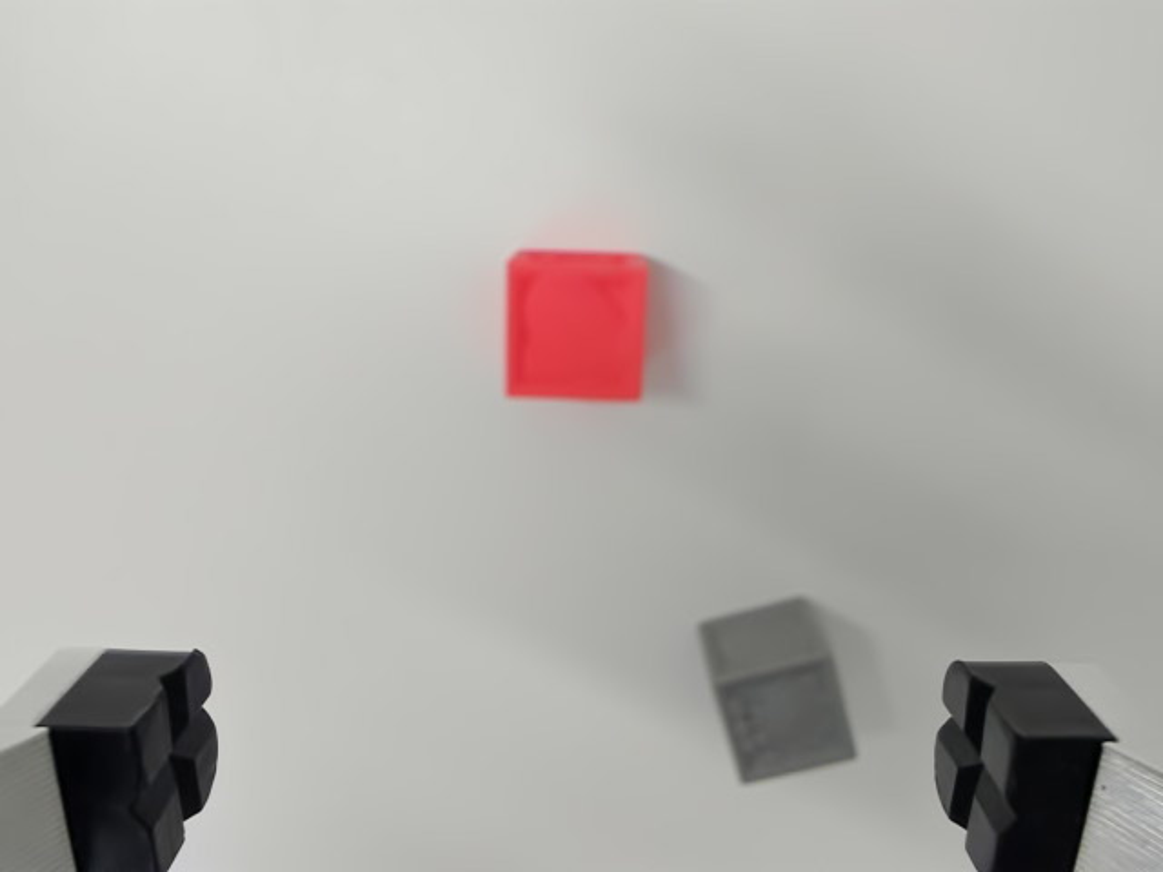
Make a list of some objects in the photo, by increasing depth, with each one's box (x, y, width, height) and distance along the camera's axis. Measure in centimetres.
- red cube: [507, 251, 142, 149]; 35.7 cm
- gray cube: [700, 598, 156, 183]; 40.1 cm

